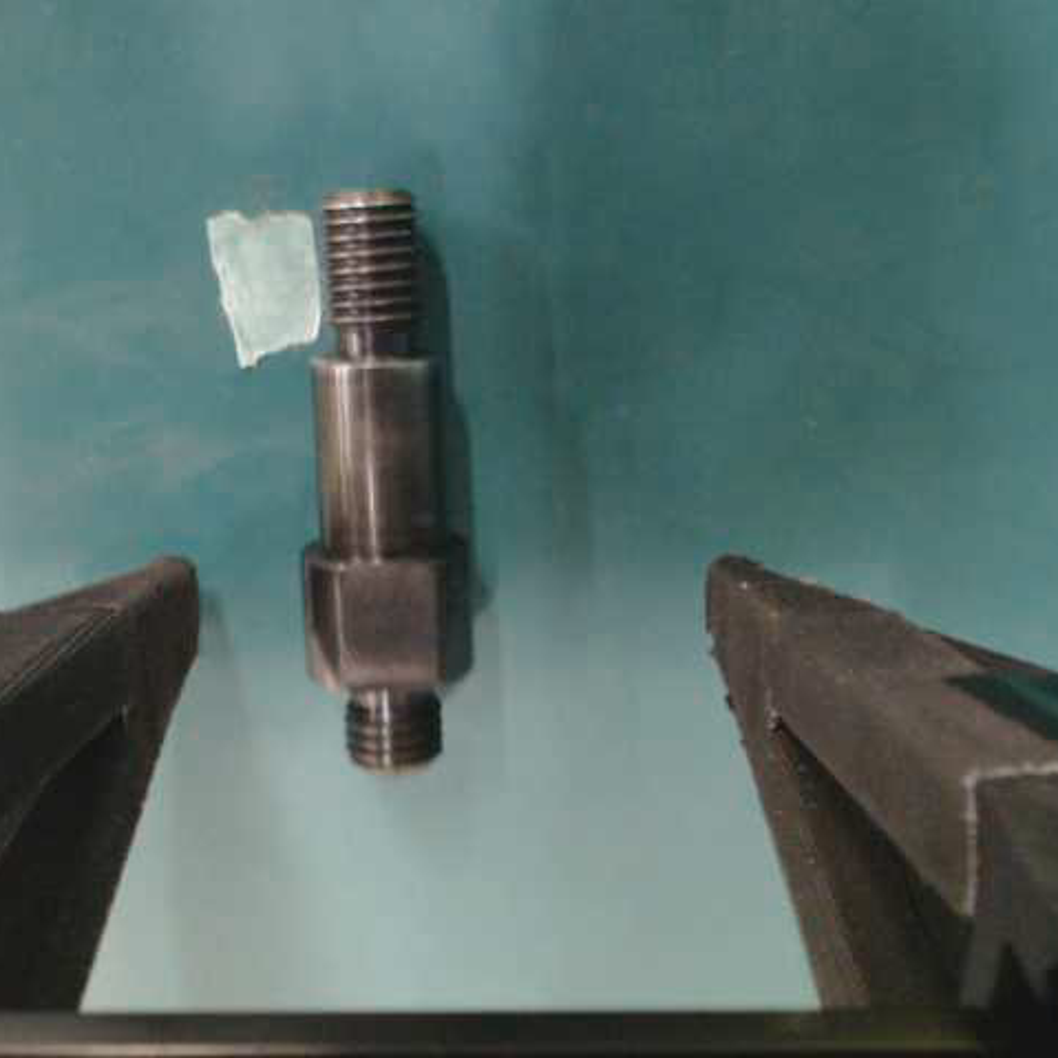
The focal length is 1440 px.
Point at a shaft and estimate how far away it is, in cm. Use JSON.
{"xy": [376, 471], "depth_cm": 14.9}
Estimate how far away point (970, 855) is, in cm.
8.6
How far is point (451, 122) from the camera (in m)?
0.15
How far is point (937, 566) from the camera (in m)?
0.17
